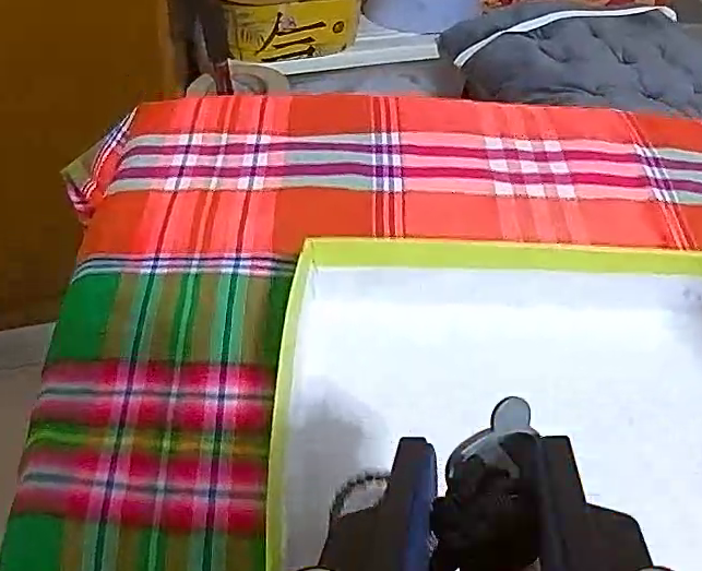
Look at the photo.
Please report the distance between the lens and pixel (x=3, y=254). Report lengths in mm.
754 mm
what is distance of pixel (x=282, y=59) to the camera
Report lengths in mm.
873 mm
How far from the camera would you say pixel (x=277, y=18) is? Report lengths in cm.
83 cm
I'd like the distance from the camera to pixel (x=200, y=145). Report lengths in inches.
13 in
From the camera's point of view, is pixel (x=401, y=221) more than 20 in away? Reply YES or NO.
NO
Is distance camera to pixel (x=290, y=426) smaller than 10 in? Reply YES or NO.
YES
